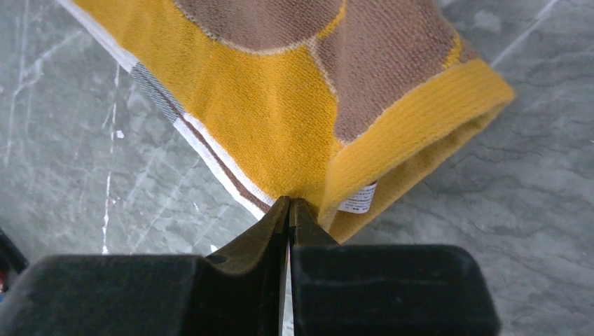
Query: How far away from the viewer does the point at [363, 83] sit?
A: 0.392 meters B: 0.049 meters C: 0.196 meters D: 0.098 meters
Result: D: 0.098 meters
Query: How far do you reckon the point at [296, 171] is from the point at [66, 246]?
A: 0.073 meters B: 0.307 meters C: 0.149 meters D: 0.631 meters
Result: B: 0.307 meters
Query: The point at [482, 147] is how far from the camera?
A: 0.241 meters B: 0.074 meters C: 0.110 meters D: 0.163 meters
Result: C: 0.110 meters
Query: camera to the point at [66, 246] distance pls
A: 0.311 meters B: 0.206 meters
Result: A: 0.311 meters
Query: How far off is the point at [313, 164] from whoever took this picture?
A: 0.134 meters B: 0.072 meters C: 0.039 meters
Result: A: 0.134 meters
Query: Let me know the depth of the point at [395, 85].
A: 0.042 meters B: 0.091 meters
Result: B: 0.091 meters
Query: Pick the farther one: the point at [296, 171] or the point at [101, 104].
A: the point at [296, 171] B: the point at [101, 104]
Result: B: the point at [101, 104]
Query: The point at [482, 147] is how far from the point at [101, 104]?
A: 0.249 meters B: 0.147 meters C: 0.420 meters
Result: A: 0.249 meters
